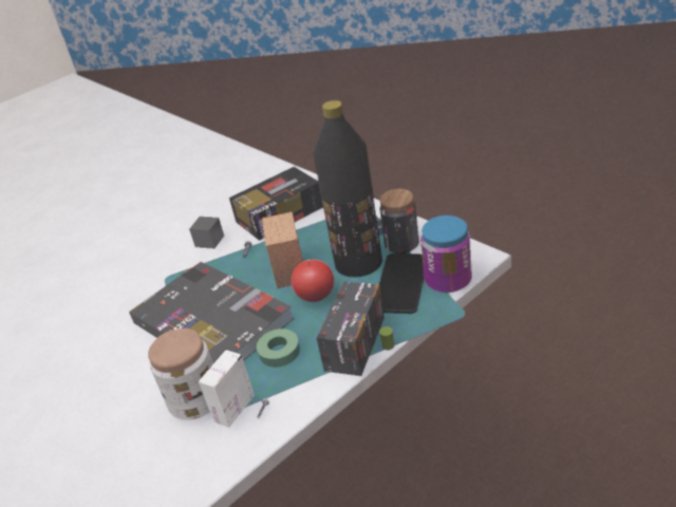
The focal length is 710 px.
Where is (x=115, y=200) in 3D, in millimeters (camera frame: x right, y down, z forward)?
(-505, -121, 1618)

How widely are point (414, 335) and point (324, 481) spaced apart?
0.984 m

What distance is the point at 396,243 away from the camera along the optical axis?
1.273 meters

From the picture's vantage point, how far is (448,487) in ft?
6.165

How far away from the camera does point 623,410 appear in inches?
78.39

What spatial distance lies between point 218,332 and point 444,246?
0.388 metres

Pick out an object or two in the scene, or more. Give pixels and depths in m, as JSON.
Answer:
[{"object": "phone", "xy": [401, 283], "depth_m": 1.212}, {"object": "bottle", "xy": [346, 194], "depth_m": 1.156}, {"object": "box", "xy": [276, 200], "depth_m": 1.390}]

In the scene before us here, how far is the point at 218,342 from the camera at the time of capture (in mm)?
1132

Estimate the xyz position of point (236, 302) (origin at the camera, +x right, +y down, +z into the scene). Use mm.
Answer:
(-173, 83, 1207)

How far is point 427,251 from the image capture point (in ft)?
3.769

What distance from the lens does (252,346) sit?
1139 millimetres

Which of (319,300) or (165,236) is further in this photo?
(165,236)

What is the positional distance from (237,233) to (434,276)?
1.483 feet

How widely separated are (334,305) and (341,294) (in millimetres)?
28

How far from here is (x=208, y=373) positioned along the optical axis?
3.265 ft

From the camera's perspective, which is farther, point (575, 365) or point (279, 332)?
point (575, 365)

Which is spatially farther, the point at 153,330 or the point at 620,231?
the point at 620,231

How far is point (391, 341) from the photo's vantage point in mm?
1092
